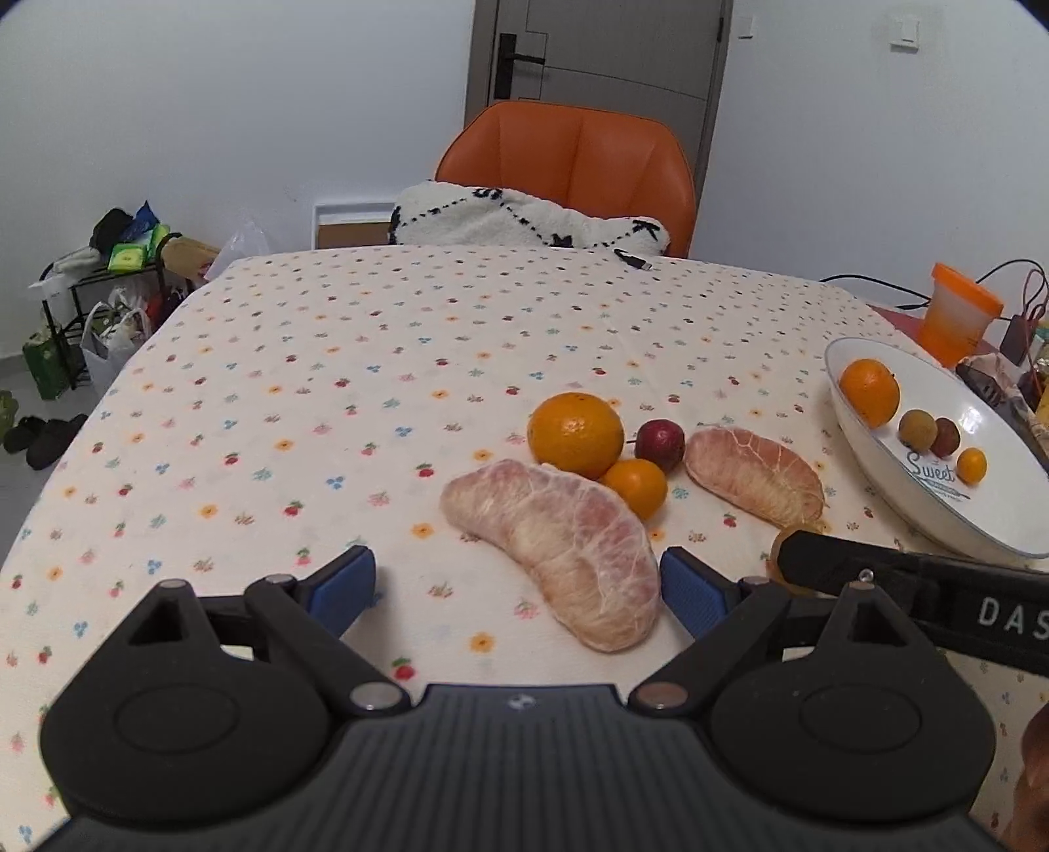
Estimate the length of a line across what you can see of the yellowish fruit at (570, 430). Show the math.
Real span ~ 3.8 cm
Edge pixels: (530, 418), (623, 446)
Span in pixels = sqrt((623 - 530)**2 + (446 - 418)**2) = 97 px
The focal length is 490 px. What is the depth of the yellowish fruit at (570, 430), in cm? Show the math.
Depth = focal length * real span / span in pixels = 490 * 3.8 / 97 = 19.2 cm
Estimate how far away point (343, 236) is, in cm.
140.5
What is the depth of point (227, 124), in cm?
114.0
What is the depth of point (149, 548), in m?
0.147
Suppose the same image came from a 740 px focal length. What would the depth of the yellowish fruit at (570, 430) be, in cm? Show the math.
Depth = focal length * real span / span in pixels = 740 * 3.8 / 97 = 29.0 cm
